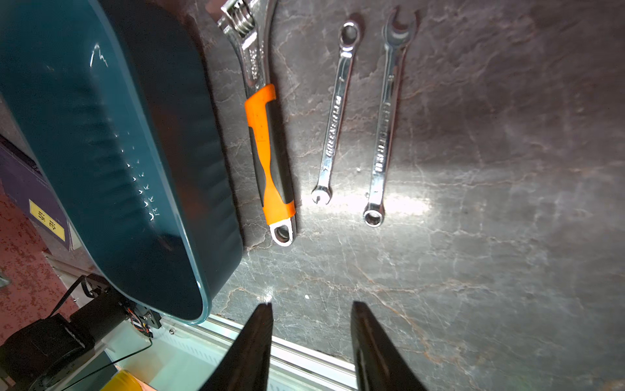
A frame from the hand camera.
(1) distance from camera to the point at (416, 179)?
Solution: The point at (416, 179) sits about 5.5 in away.
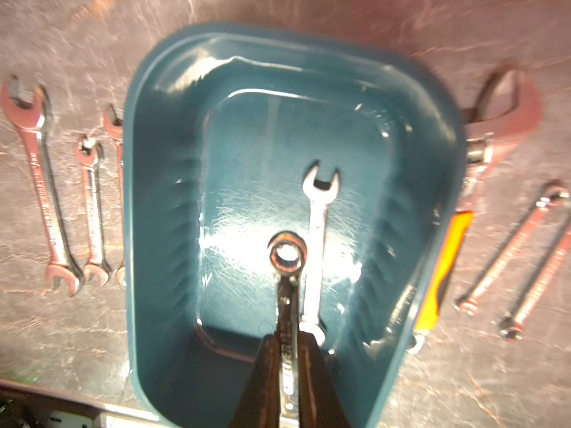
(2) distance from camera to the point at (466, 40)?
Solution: The point at (466, 40) sits about 5.9 in away.
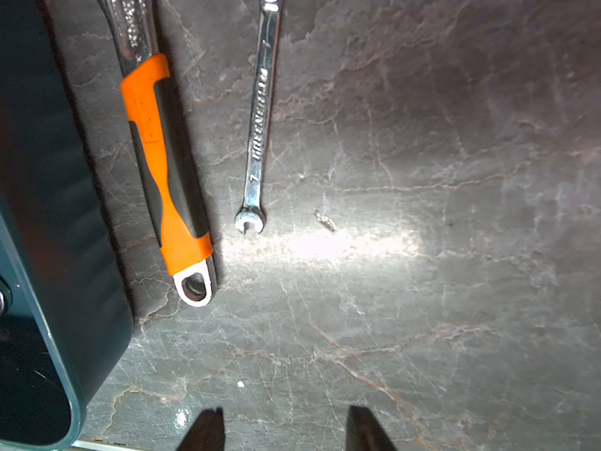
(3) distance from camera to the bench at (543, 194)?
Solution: The bench at (543, 194) sits about 5.9 in away.
